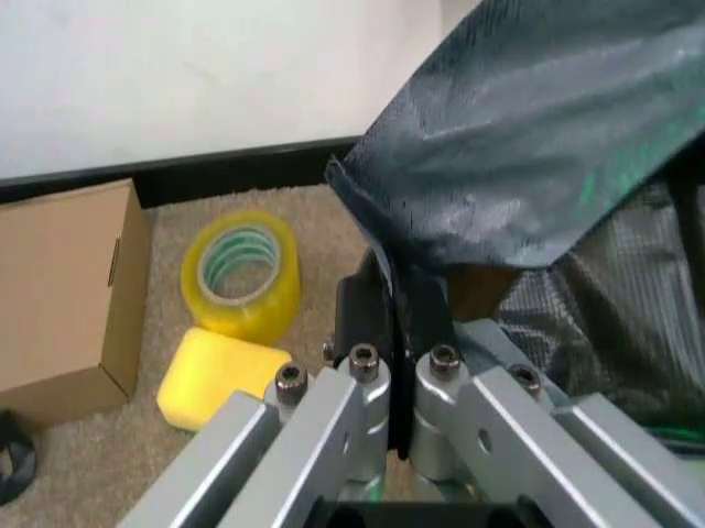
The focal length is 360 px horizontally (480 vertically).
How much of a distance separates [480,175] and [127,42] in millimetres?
405

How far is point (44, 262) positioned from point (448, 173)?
417 millimetres

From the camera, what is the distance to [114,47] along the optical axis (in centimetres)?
36.9

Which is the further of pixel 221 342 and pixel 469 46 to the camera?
pixel 221 342

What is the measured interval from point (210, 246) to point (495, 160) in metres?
0.342

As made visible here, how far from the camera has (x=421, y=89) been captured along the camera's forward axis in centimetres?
10.6

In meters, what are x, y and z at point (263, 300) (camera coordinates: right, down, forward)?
(-0.090, 0.027, 0.361)

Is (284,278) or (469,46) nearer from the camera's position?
(469,46)

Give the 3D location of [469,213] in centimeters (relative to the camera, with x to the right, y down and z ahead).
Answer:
(4.0, -1.3, 12.1)

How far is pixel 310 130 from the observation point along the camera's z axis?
45.9 cm

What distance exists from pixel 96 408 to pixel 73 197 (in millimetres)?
187

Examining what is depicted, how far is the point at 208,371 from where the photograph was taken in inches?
13.22

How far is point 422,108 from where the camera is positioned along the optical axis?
0.351 feet

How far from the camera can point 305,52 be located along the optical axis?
0.401 metres

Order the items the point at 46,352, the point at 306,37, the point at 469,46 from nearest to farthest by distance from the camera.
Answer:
the point at 469,46, the point at 46,352, the point at 306,37

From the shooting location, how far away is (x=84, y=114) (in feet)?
1.327

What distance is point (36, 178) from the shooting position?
0.437m

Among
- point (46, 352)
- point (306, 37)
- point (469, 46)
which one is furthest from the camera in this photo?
point (306, 37)

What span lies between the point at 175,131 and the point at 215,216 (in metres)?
0.090

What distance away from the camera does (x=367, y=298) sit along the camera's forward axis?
115 mm

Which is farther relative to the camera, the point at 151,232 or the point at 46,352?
the point at 151,232

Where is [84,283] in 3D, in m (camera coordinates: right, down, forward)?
(-0.262, 0.013, 0.343)

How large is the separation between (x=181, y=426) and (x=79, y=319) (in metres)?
0.119
